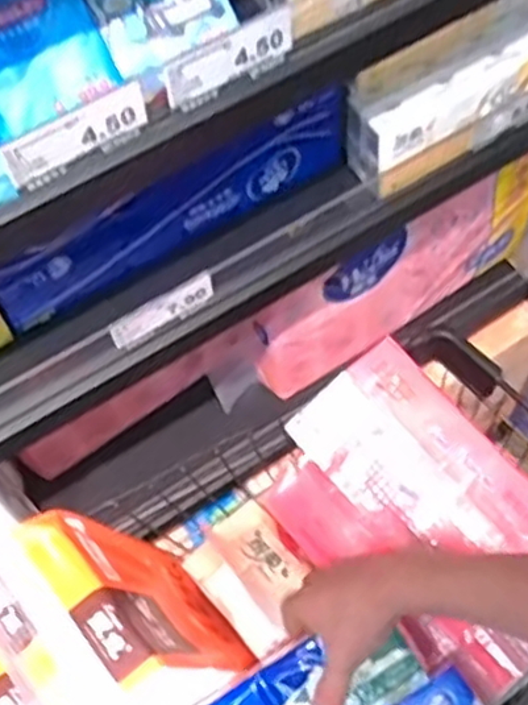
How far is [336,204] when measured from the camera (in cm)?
77.7

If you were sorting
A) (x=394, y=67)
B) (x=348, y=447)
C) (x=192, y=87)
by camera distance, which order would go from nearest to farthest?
(x=192, y=87) → (x=348, y=447) → (x=394, y=67)

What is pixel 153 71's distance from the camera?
21.53 inches

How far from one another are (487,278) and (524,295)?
0.181 ft

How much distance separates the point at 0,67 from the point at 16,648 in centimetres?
38.3

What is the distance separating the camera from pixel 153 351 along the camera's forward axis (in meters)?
0.721

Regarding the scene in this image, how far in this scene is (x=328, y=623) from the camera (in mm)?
570

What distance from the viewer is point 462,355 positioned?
2.709 ft

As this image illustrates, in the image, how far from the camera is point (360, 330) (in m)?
1.003

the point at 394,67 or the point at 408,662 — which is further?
the point at 394,67

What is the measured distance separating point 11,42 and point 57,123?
0.050m

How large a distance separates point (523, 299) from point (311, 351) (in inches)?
13.70

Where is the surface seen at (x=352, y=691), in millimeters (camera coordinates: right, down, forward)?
(63, 246, 582)

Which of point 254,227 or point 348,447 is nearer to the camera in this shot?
point 348,447

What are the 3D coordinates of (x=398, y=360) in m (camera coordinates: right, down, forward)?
(0.106, 0.007, 0.662)

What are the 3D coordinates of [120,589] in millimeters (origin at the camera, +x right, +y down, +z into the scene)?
(-109, 180, 630)

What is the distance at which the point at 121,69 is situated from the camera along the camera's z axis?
54.8cm

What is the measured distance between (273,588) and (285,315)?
11.98 inches

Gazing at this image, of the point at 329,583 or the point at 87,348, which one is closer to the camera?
the point at 329,583

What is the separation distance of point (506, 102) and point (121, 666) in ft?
1.870

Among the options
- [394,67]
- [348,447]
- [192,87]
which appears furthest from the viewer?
[394,67]

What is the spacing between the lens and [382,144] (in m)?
0.729

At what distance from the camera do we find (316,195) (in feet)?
2.617
